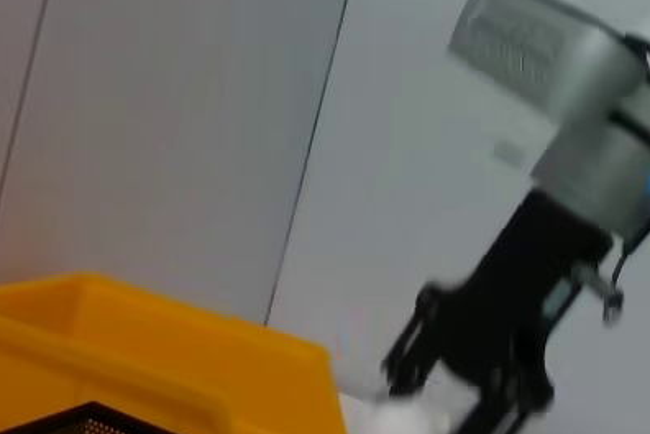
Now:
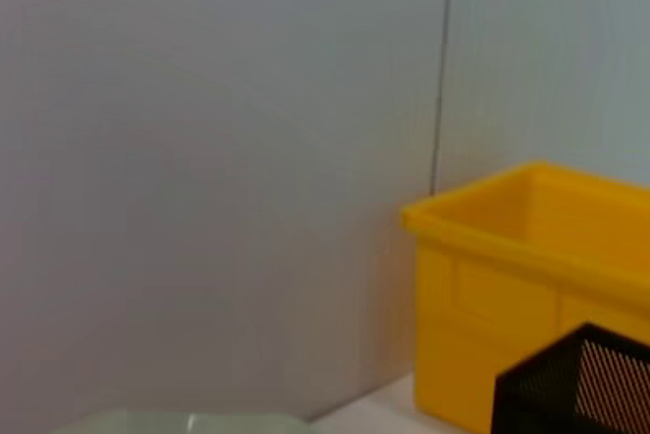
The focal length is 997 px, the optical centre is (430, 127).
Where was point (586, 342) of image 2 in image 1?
[90, 421]
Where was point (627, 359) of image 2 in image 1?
out of view
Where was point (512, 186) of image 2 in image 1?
[61, 291]
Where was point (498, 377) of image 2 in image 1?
out of view
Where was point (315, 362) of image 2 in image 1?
out of view
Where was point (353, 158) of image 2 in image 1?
out of view
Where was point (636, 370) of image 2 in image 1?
out of view
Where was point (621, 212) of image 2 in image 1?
[159, 323]
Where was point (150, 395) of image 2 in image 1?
out of view
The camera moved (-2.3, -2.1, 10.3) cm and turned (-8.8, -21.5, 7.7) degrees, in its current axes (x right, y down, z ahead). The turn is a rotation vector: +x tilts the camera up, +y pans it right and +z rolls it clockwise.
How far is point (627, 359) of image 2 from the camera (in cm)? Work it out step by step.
Match in image 1: out of view, so can't triangulate
Depth ≈ 42.1 cm
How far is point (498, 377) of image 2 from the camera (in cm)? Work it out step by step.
Match in image 1: out of view, so can't triangulate
Depth ≈ 38.1 cm
